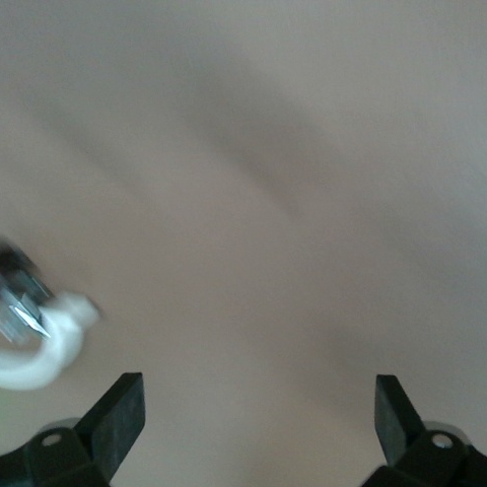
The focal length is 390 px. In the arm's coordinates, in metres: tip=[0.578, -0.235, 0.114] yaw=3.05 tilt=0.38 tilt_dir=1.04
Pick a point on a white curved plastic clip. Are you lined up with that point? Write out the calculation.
White curved plastic clip: at (70, 314)
Where the gripper would land: (297, 265)
Gap right in the image ≈ -0.180 m
Gap up in the image ≈ -0.049 m
Image right, in the arm's axes = (cos(yaw), sin(yaw)) = (cos(3.05), sin(3.05)) = (-0.996, 0.091)
Image up, in the arm's axes = (-sin(yaw), cos(yaw)) = (-0.091, -0.996)
Move = gap right · image right + gap up · image up = -0.180 · (-0.996, 0.091) + (-0.049) · (-0.091, -0.996) = (0.184, 0.032) m
Target = tip + move = (0.578, -0.235) + (0.184, 0.032) = (0.762, -0.203) m
Distance to move = √(0.184² + 0.032²) = 0.187 m
Lined up (within 0.02 m)? 0.187 ≥ 0.02, so no
